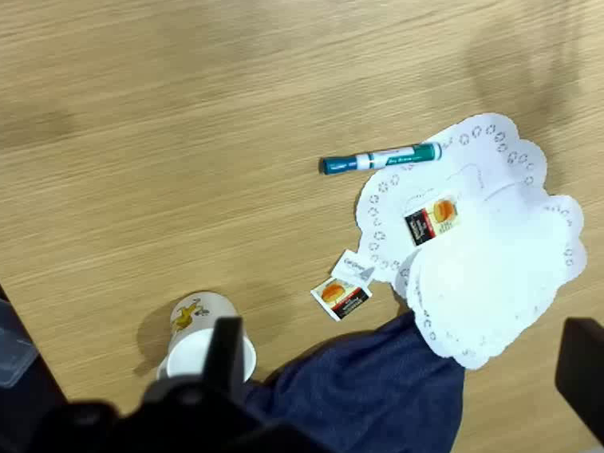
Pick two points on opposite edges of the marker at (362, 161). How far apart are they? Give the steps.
Real span ~ 13.6 cm
Edge pixels: (318, 168), (443, 149)
Span in pixels = sqrt((443 - 318)**2 + (168 - 149)**2) = 126 px
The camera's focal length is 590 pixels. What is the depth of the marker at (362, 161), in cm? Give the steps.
Depth = focal length * real span / span in pixels = 590 * 13.6 / 126 = 63.7 cm
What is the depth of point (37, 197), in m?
0.57
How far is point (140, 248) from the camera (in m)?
0.62
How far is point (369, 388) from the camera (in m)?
0.76
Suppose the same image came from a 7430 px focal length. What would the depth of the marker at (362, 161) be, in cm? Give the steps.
Depth = focal length * real span / span in pixels = 7430 * 13.6 / 126 = 802.0 cm
